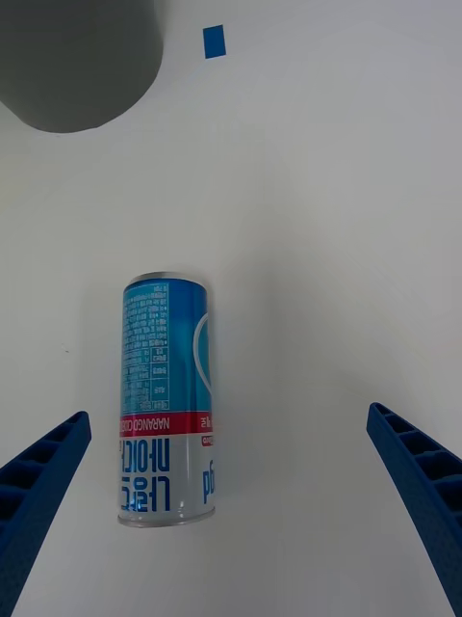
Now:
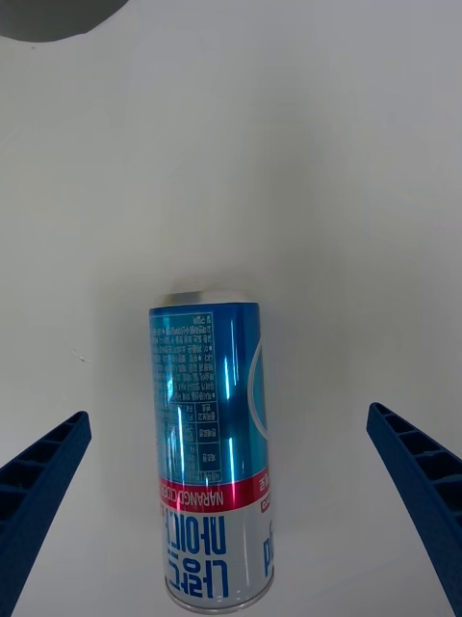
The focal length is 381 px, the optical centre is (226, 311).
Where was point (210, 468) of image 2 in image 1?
[160, 398]
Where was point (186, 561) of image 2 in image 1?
[136, 480]
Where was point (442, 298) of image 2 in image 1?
[347, 293]
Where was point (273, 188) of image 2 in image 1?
[223, 222]
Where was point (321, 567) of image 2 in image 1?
[262, 525]
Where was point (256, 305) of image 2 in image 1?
[203, 289]
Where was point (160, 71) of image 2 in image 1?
[146, 151]
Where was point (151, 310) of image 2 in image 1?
[125, 289]
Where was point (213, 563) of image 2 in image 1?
[158, 479]
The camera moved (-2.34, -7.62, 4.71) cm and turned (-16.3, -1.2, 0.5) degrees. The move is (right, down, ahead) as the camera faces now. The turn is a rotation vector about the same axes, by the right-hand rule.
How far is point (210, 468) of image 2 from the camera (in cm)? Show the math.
Match in image 1: (160, 398)
Lens distortion: small
Without the rotation = (160, 398) rotated by (16.3, 1.2, -0.5) degrees = (170, 289)
Disparity in y = 289 − 468 = -179 px
Pixels from centre = 289 − 311 = -22 px
Depth = (focal length × move down − pixels from centre × move ahead) ÷ disparity = (381 × (-7.62) − (-22) × 4.71) ÷ (-179) = (-2903.22 − (-103.62)) ÷ (-179) = -2799.6 ÷ (-179) = 15.6 cm
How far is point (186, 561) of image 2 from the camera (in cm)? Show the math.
Match in image 1: (136, 480)
Lens distortion: small
Without the rotation = (136, 480) rotated by (16.3, 1.2, -0.5) degrees = (152, 362)
Disparity in y = 362 − 561 = -199 px
Pixels from centre = 362 − 311 = 51 px
Depth = (focal length × move down − pixels from centre × move ahead) ÷ disparity = (381 × (-7.62) − 51 × 4.71) ÷ (-199) = (-2903.22 − 240.21) ÷ (-199) = -3143.43 ÷ (-199) = 15.8 cm
